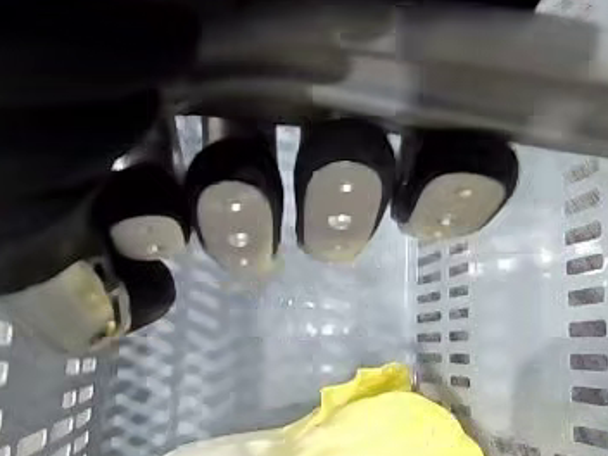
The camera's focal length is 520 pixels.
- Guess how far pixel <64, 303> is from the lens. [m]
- 0.086m
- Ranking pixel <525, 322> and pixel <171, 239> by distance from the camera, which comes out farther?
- pixel <525, 322>
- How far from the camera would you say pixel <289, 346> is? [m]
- 0.356m
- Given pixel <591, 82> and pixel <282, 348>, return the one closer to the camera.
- pixel <591, 82>
